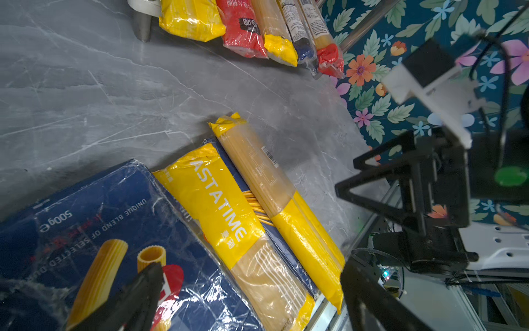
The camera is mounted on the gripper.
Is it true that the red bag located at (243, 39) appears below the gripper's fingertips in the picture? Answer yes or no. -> No.
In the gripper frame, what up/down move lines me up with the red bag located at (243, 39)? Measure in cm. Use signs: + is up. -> 12.2
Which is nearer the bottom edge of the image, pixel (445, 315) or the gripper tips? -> Pixel (445, 315).
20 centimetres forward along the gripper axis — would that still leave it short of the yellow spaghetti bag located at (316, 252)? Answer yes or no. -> No.
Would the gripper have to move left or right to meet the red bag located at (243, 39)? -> left
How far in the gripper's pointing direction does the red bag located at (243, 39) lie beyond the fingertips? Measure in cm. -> 27.5
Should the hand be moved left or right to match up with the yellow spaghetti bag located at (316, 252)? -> right
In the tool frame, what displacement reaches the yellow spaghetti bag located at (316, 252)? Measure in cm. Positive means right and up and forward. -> 8.7, -13.4, 12.1
